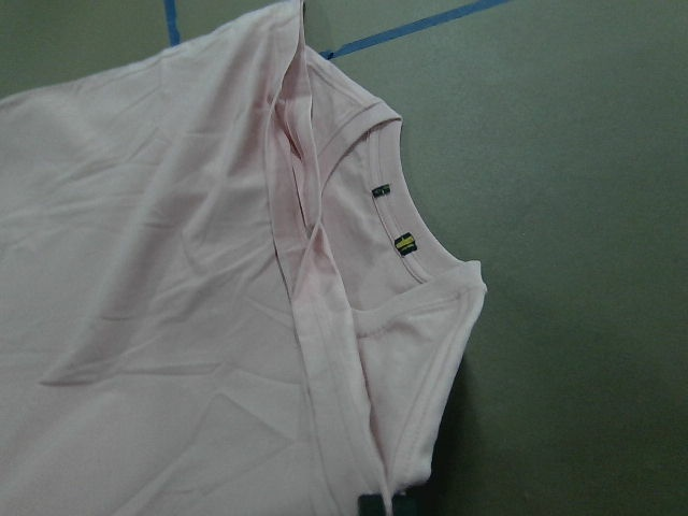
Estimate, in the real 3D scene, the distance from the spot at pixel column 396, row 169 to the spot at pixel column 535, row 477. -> About 21.0 cm
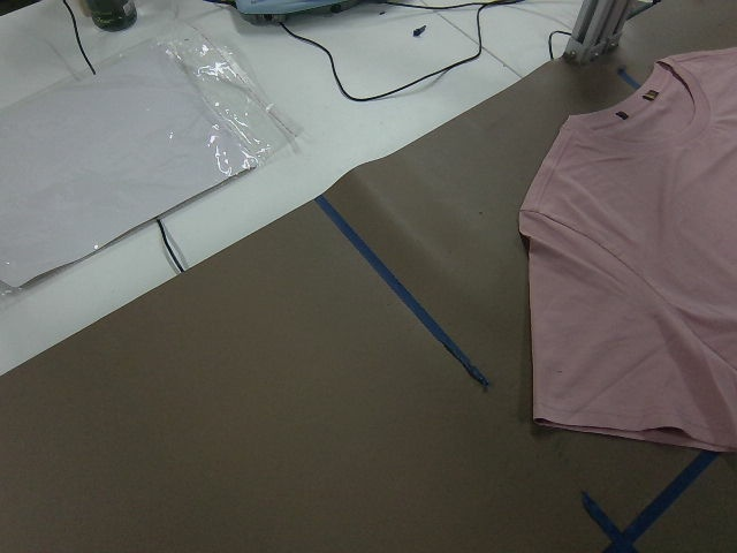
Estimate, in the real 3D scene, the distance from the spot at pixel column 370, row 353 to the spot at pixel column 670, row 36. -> About 58.0 cm
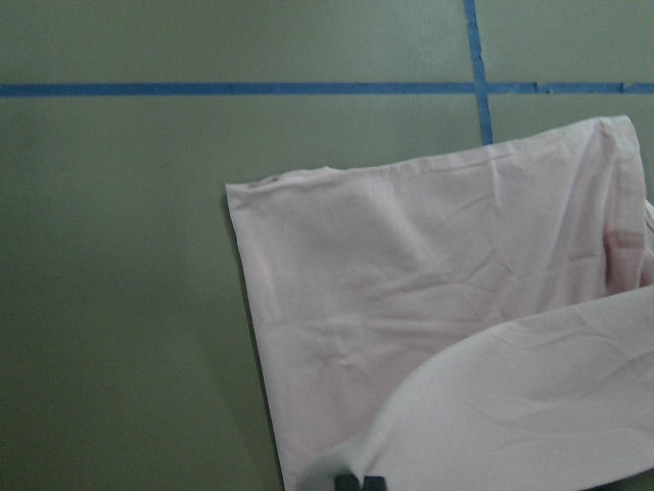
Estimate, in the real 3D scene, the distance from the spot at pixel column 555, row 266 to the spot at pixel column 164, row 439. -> About 31.2 cm
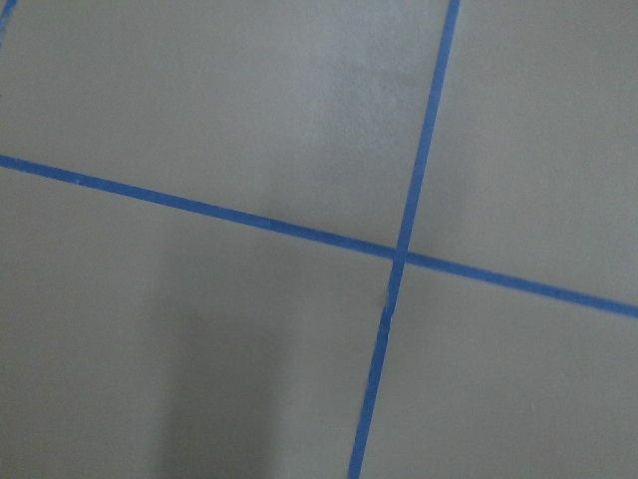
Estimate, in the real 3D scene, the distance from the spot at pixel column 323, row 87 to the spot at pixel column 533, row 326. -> About 27.9 cm
